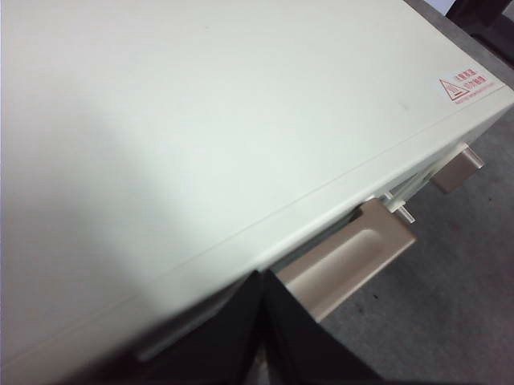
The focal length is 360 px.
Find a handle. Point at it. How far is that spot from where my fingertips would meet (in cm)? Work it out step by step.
Where the fingertips would meet: pixel (265, 280), depth ≈ 12.3 cm
Handle: pixel (345, 260), depth ≈ 14.3 cm
Forward = object depth − fingertip depth = 14.3 − 12.3 = 2.0 cm
Right of the fingertips ≈ 3.1 cm
Down from the fingertips ≈ -0.3 cm
Total distance = √(forward² + right² + down²) = √(2.0² + 3.1² + (-0.3)²) = 3.7 cm
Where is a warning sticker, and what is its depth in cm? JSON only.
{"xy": [466, 87], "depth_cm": 21.4}
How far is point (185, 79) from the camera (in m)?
0.158
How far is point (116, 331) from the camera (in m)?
0.101
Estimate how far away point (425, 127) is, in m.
0.182
